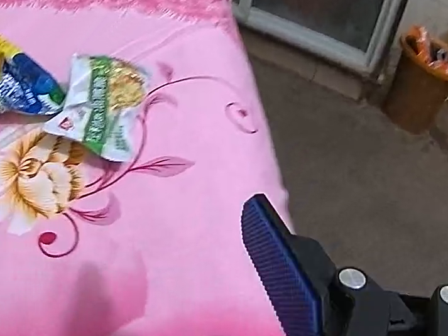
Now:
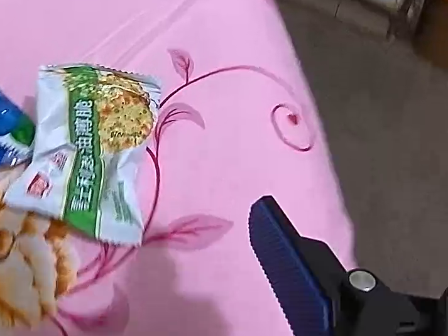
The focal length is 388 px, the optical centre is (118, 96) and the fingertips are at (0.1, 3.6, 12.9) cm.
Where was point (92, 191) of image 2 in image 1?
[101, 134]
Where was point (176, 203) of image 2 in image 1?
[156, 148]
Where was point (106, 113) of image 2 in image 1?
[114, 87]
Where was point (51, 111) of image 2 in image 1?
[80, 80]
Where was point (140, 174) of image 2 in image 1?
[133, 127]
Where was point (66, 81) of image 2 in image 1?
[90, 63]
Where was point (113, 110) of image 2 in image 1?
[119, 85]
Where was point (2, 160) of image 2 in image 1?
[39, 112]
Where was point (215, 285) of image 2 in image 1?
[179, 198]
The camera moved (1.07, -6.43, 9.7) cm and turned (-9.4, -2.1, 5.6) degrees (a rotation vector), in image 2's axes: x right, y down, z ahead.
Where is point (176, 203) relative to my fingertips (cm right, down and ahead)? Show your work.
Match in image 1: (156, 148)
Lens distortion: small
Without the rotation = (156, 148) rotated by (9.4, 2.1, -5.6) degrees = (172, 80)
Parallax in y = 80 - 203 = -123 px
Pixels from centre = 80 - 96 = -16 px
Depth = (focal length * move down - pixels from centre * move ahead) / parallax = (388 * (-6.43) - (-16) * 9.7) / (-123) = (-2494.84 - (-155.2)) / (-123) = -2339.64 / (-123) = 19.0 cm
Right of the camera ≈ 3.0 cm
Down from the camera ≈ 5.5 cm
Offset = (right, down, depth) - fingertips = (3.0, 5.5, 19.0) - (0.1, 3.6, 12.9) = (2.9, 1.9, 6.1) cm
Is that point where the fingertips would close? no
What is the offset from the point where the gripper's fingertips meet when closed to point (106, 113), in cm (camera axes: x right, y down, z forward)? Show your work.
Match in image 1: (114, 87)
Lens distortion: small
Without the rotation = (114, 87) rotated by (9.4, 2.1, -5.6) degrees = (124, 22)
Parallax in y = 22 - 113 = -91 px
Pixels from centre = 22 - 96 = -74 px
Depth = (focal length * move down - pixels from centre * move ahead) / parallax = (388 * (-6.43) - (-74) * 9.7) / (-91) = (-2494.84 - (-717.8)) / (-91) = -1777.04 / (-91) = 19.5 cm
Right of the camera = (x - centre x) * depth / focal length = (106 - 118) * 19.5 / 388 = -0.6 cm
Down from the camera = (y - centre y) * depth / focal length = (113 - 96) * 19.5 / 388 = 0.9 cm
Offset = (right, down, depth) - fingertips = (-0.6, 0.9, 19.5) - (0.1, 3.6, 12.9) = (-0.7, -2.7, 6.6) cm
Is that point where the fingertips would close? no
